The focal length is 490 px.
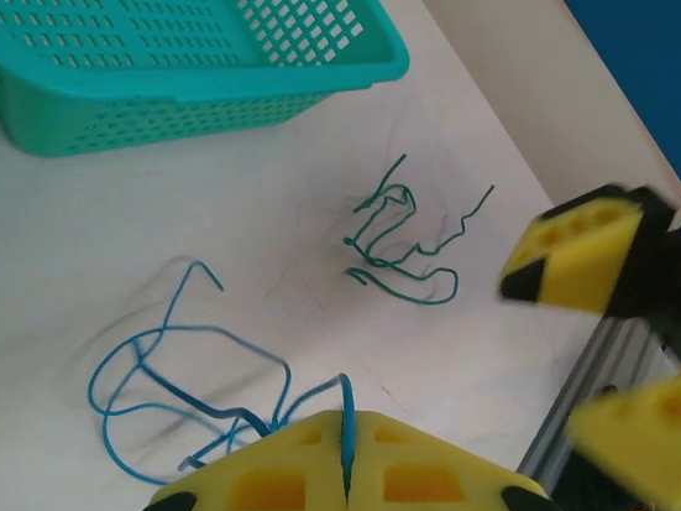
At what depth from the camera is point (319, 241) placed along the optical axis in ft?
1.178

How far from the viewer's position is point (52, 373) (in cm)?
22.2

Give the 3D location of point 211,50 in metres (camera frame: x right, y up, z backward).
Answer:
(-0.098, 0.156, -0.369)

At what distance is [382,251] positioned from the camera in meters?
0.397

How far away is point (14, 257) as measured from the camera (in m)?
0.232

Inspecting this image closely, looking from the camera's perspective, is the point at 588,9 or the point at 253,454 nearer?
the point at 253,454

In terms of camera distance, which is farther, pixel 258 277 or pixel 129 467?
pixel 258 277

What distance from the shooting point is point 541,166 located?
707 millimetres

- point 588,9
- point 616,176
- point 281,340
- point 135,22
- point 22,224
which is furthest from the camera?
point 616,176

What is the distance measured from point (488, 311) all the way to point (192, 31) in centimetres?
34.5

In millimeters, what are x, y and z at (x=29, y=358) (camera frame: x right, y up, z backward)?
(-141, -47, -219)

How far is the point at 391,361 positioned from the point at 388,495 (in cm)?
28.9

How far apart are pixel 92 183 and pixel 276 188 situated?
12.5cm

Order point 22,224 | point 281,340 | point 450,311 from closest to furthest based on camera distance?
point 22,224, point 281,340, point 450,311

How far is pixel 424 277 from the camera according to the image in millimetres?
415

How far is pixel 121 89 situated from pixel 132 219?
109mm

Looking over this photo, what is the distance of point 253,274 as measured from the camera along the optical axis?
0.312 metres

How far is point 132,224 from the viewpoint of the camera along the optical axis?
0.276 m

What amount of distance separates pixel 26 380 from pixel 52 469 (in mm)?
41

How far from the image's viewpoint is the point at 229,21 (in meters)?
0.391

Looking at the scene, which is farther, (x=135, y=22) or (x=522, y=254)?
(x=135, y=22)

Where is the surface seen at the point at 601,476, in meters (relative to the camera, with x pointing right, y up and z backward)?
(0.234, -0.198, -0.430)

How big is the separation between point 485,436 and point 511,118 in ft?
1.637
